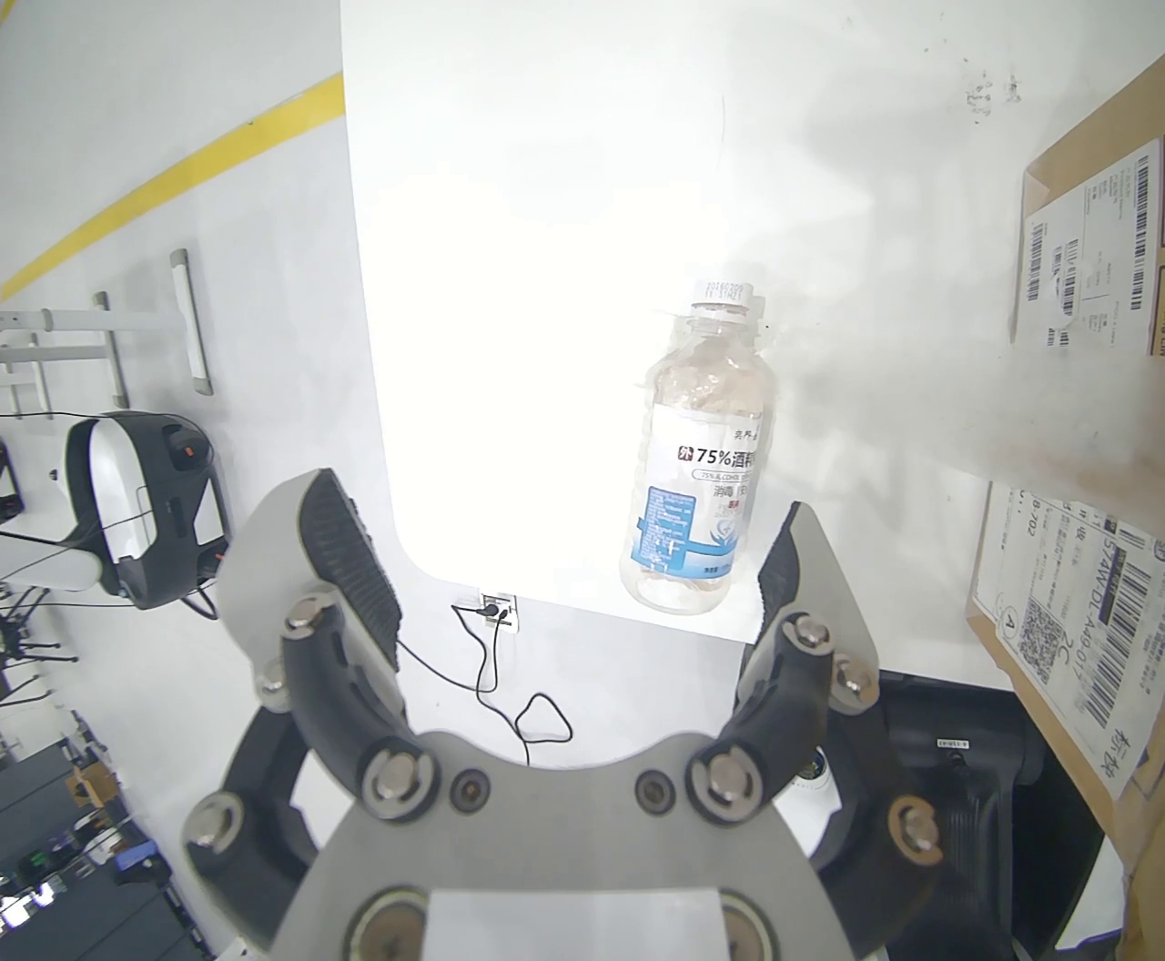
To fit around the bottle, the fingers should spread 6 cm.
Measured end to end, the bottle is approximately 18 cm.
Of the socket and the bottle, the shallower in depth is the bottle.
